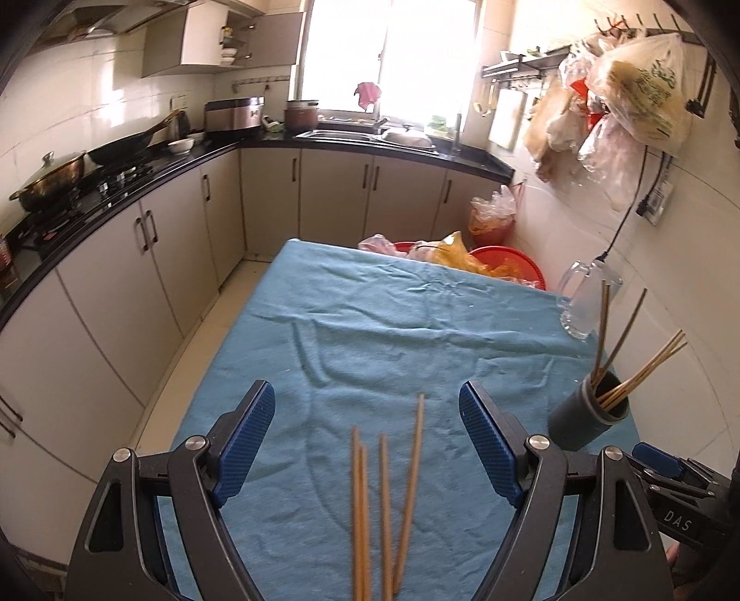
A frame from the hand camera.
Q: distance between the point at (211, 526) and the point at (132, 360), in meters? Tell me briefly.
The estimated distance from the point at (132, 360) to the point at (211, 526) is 1.094 meters.
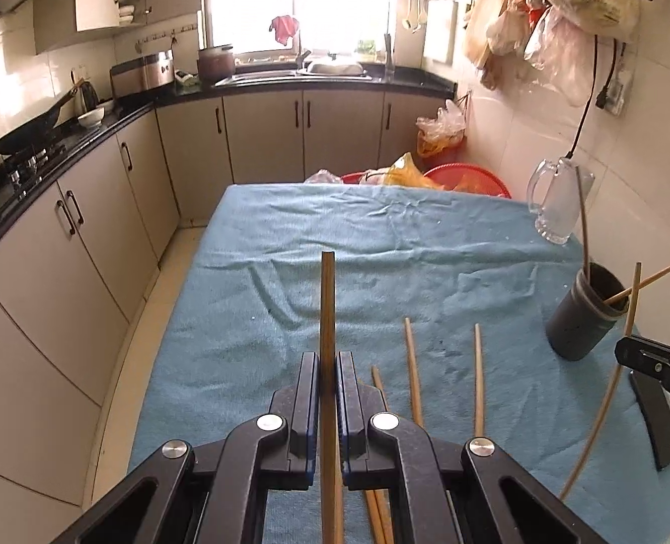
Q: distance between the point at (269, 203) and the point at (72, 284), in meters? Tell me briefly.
The estimated distance from the point at (72, 284) to the point at (269, 203) is 0.764 meters.
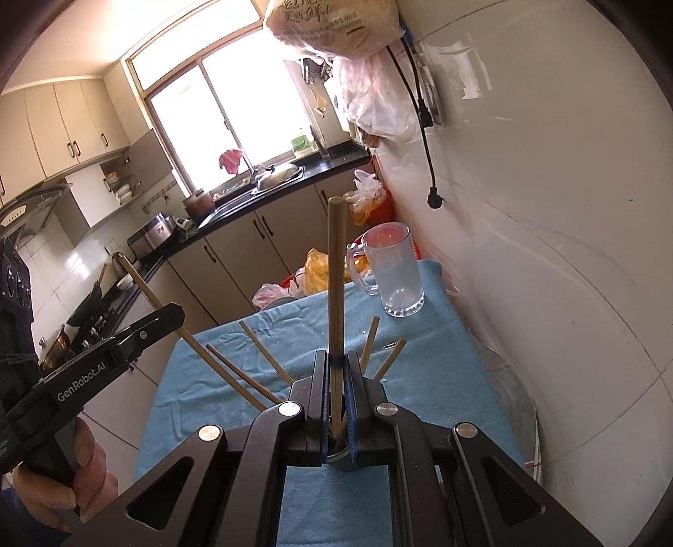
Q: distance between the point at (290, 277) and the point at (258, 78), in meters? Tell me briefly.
The estimated distance from the point at (258, 78) to the point at (290, 277) is 1.573 meters.
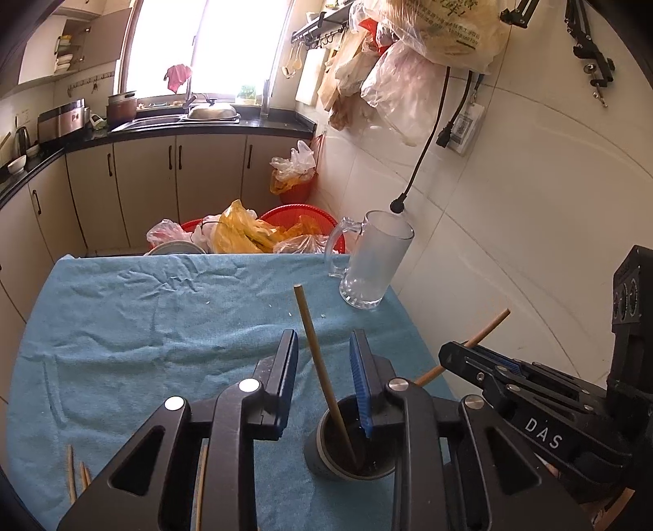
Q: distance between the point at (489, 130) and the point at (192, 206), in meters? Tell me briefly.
The estimated distance from the point at (192, 206) to the point at (489, 130) is 1.371 meters.
